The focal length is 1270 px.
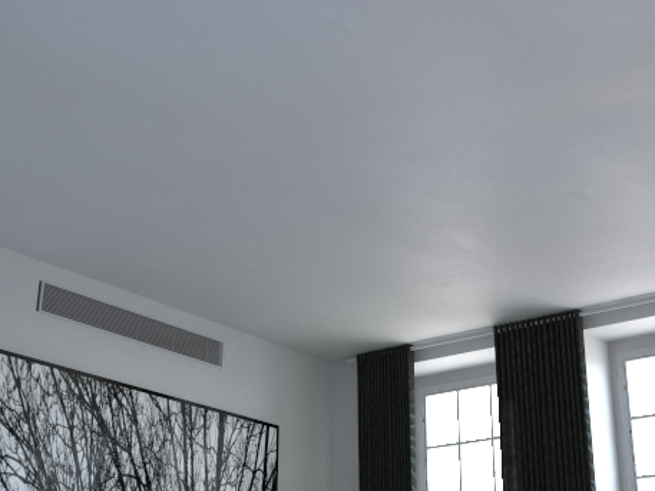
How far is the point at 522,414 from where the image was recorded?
7844 millimetres

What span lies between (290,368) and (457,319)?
1.30 m

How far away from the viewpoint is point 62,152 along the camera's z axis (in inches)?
218

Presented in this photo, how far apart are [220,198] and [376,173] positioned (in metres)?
0.80

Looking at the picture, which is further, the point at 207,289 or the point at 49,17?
the point at 207,289

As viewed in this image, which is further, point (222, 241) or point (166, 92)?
point (222, 241)

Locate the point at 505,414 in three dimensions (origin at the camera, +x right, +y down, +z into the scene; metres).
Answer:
(1.08, 1.02, 7.91)

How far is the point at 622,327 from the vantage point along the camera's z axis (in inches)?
305

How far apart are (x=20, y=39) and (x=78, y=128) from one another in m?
0.79

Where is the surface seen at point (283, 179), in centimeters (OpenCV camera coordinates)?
(-20, -30, 582)

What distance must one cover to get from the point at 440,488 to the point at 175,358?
6.93 feet

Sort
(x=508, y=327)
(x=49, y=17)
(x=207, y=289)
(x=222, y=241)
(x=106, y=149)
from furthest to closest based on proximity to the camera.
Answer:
(x=508, y=327) > (x=207, y=289) > (x=222, y=241) > (x=106, y=149) > (x=49, y=17)

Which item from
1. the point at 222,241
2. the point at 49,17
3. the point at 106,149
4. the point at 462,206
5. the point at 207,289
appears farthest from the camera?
the point at 207,289

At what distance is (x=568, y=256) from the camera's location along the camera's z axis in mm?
6833

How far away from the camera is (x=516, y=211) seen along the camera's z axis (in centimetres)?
618

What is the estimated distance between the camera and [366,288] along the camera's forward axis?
24.3 feet

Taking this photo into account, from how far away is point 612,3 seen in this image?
4258 mm

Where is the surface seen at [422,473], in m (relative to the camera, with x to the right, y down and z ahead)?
(0.64, 1.51, 8.75)

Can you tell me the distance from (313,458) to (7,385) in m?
2.70

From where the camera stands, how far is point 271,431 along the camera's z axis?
833cm

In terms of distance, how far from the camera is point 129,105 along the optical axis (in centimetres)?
507

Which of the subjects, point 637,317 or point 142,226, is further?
point 637,317

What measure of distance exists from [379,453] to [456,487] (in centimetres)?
57
